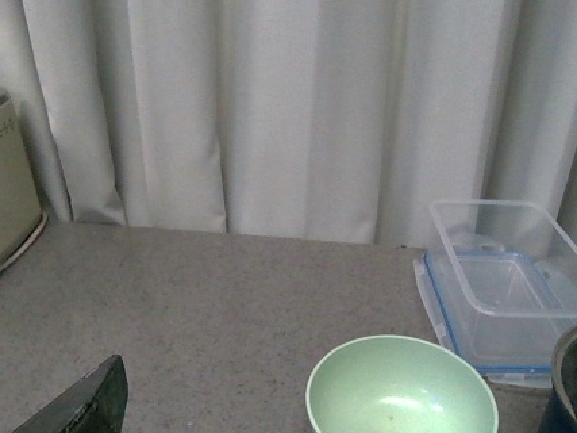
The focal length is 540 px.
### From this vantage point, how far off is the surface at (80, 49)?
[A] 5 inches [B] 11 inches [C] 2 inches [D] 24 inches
[D]

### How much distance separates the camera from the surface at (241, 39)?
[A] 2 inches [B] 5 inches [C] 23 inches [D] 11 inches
[C]

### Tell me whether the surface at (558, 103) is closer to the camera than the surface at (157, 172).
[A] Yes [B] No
[A]

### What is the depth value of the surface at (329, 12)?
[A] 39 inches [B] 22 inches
[B]

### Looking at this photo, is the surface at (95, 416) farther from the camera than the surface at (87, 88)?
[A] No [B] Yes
[A]

